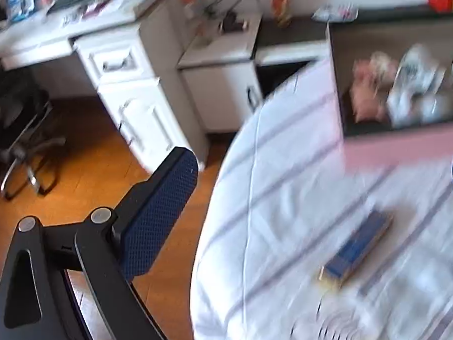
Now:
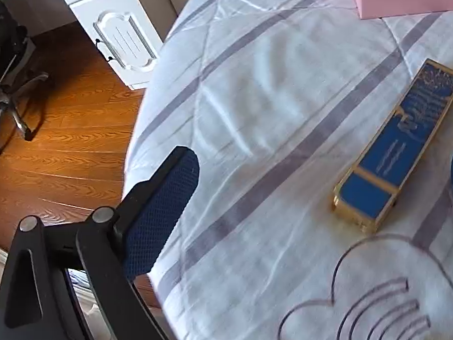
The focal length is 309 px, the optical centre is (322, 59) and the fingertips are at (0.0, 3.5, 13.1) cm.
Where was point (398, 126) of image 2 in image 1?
[356, 238]
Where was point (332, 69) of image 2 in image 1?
[325, 206]
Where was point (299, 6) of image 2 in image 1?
[307, 163]
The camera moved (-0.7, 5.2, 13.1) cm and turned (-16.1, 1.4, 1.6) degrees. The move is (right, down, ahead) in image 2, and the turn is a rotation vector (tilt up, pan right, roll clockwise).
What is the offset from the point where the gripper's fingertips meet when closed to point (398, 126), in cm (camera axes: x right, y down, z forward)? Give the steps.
In image 1: (356, 238)
Lens distortion: large, but it has little effect on this depth
Corrected for the turn = (356, 238) rotated by (16.1, -1.4, -1.6) degrees = (348, 135)
Shift in x = 348 − 398 = -50 px
Pixels from centre = 348 − 322 = 26 px
Depth = (focal length × move right − pixels from centre × move ahead) ÷ shift = (309 × (-0.7) − 26 × 13.1) ÷ (-50) = (-216.3 − 340.6) ÷ (-50) = -556.9 ÷ (-50) = 11.1 cm
Right of the camera = (x − centre x) × depth ÷ focal length = (398 − 322) × 11.1 ÷ 309 = 2.7 cm
Down from the camera = (y − centre y) × depth ÷ focal length = (126 − 59) × 11.1 ÷ 309 = 2.4 cm
From the fingertips = (right, down, depth) − fingertips = (2.7, 2.4, 11.1) − (0.0, 3.5, 13.1) = (2.7, -1.1, -2.0) cm
Would closing now pinch that exact spot? maybe
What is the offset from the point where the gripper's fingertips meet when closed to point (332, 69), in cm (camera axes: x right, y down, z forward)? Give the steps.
In image 1: (325, 206)
Lens distortion: too large to triangulate
Estimated depth ≈ 15.4 cm
Right of the camera = (x − centre x) × depth ÷ focal length = (332 − 322) × 15.4 ÷ 309 = 0.5 cm
Down from the camera = (y − centre y) × depth ÷ focal length = (69 − 59) × 15.4 ÷ 309 = 0.5 cm
From the fingertips = (right, down, depth) − fingertips = (0.5, 0.5, 15.4) − (0.0, 3.5, 13.1) = (0.5, -3.0, 2.3) cm
Would closing now pinch that exact spot? no
